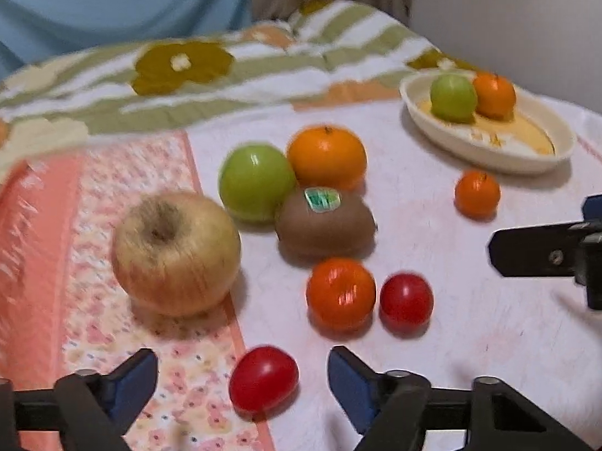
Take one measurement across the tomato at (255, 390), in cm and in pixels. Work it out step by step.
Physical span ≈ 3.7 cm
Opposite edges: (235, 411), (290, 356)
Span in pixels = √((290 - 235)² + (411 - 356)²) = 78 px
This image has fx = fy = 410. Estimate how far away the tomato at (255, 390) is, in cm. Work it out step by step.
Depth = focal length · physical span / span in pixels = 410 · 3.7 / 78 = 19.4 cm
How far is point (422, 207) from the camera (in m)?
0.292
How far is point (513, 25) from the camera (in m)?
0.872
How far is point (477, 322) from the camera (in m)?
0.218
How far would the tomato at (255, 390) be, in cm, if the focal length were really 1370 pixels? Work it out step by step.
Depth = focal length · physical span / span in pixels = 1370 · 3.7 / 78 = 65.0 cm
